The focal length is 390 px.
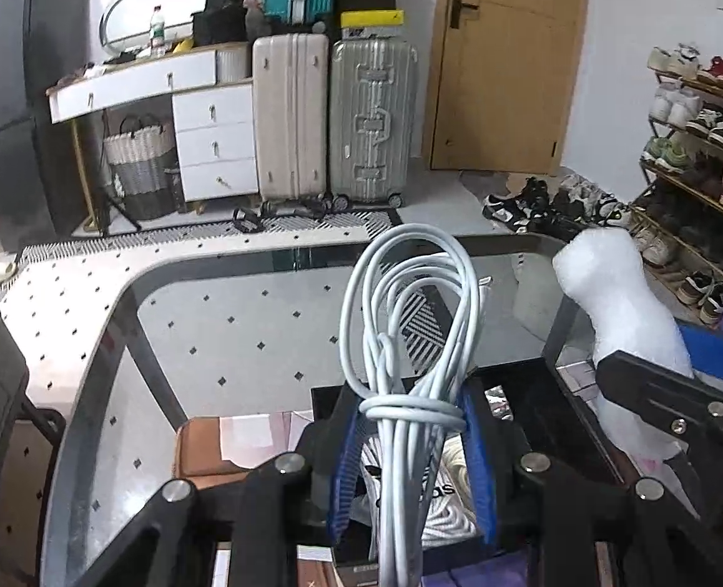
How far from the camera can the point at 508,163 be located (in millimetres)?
2147

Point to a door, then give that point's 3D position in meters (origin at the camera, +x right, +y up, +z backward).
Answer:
(510, 26), at (0.763, 1.481, -1.615)

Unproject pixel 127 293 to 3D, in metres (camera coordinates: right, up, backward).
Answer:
(-0.320, 0.000, -0.451)

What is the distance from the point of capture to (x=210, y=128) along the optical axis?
1386 mm

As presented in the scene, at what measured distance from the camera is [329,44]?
1303mm

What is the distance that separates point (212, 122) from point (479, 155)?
59.41 inches

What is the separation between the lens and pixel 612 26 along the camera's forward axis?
4.577 ft

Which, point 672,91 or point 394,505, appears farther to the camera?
point 672,91

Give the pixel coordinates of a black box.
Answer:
(547,425)

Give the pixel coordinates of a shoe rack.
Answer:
[722, 151]

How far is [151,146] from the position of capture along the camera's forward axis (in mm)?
1414

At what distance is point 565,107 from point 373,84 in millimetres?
1396

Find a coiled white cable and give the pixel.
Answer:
(413, 338)

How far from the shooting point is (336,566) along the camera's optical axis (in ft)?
0.481

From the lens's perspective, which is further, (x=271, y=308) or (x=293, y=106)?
(x=293, y=106)

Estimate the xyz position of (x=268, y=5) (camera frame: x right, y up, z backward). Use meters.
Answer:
(-0.404, 1.102, -1.151)

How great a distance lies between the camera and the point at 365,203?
1.666 meters

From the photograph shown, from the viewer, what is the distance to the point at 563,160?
213.2 centimetres

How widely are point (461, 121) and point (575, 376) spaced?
77.51 inches

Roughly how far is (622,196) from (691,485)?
1954 mm

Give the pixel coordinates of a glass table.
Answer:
(229, 325)

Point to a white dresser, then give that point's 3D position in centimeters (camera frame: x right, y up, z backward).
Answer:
[191,126], at (-71.9, 67.5, -136.6)

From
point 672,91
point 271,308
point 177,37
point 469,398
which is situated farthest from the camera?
point 177,37
